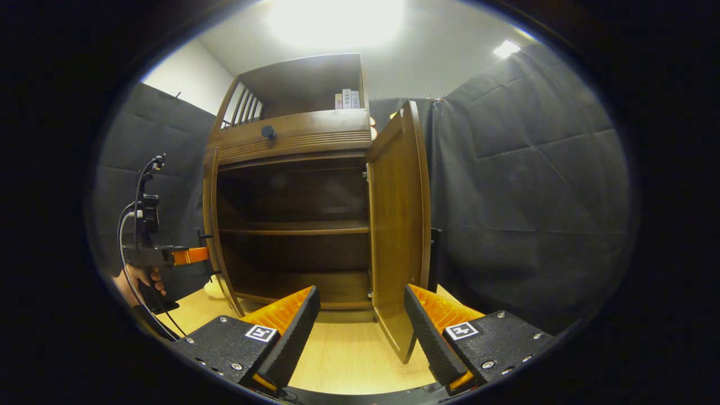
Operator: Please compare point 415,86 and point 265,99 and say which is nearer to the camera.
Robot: Weighing point 415,86 against point 265,99 for camera distance, the nearer is point 265,99.
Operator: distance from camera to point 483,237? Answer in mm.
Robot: Seen from the camera, point 483,237 lies at a depth of 653 mm.
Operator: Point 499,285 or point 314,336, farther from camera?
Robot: Looking at point 499,285 and point 314,336, the one further back is point 499,285.
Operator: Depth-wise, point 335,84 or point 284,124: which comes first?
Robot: Depth-wise, of point 335,84 and point 284,124, the nearer is point 284,124.
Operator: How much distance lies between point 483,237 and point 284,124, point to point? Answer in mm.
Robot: The distance from point 483,237 to point 284,124 is 905 mm.
